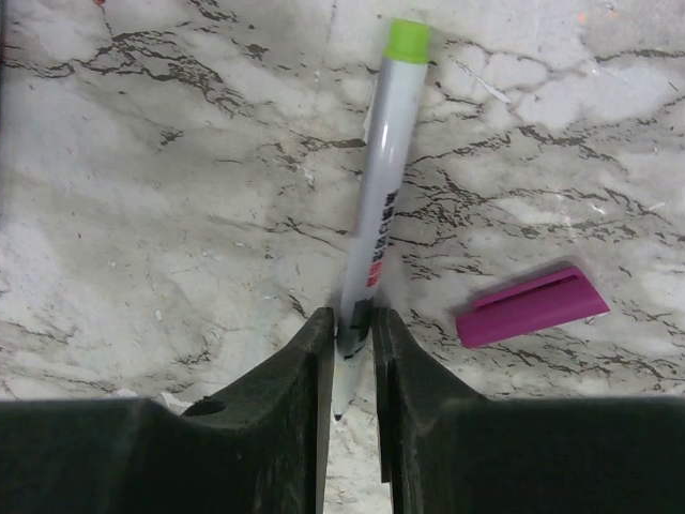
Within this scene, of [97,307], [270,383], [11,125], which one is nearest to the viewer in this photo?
[270,383]

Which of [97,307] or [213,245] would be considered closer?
[213,245]

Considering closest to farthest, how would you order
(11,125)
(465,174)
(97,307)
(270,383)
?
1. (270,383)
2. (465,174)
3. (11,125)
4. (97,307)

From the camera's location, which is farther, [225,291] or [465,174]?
[225,291]

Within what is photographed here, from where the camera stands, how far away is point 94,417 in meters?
0.035

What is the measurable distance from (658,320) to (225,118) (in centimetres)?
13.8

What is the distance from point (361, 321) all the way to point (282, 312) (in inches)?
1.16

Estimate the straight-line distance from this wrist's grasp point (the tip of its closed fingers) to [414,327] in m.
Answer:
0.020

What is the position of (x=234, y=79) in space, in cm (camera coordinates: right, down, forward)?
(-2.7, -4.5, 12.1)

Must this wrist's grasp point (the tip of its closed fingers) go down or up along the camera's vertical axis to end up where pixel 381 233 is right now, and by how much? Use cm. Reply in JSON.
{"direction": "up", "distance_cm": 2.6}

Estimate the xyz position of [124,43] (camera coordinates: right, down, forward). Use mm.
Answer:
(-55, -55, 122)

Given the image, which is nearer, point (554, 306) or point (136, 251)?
point (554, 306)

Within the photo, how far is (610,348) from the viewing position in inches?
5.47

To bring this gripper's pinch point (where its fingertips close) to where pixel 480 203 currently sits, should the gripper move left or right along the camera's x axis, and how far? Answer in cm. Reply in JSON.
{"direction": "right", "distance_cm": 3.3}

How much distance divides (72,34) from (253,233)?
0.225 ft

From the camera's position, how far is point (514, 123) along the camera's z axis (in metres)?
0.112

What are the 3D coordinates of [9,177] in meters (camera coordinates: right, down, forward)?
(-0.104, -0.025, 0.152)

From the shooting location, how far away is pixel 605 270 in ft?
0.415

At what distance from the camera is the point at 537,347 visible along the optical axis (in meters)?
0.144

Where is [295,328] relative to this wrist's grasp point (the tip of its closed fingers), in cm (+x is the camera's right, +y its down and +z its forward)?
(-2.0, 0.5, 1.1)

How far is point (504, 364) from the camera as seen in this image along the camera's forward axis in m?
0.150

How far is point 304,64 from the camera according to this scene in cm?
11.6

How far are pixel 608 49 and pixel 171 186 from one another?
12.1cm

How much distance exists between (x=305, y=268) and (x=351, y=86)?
0.057 m

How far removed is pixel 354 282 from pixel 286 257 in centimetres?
2.5

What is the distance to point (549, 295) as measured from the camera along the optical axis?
12.6 cm

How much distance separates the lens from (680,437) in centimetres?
3.1
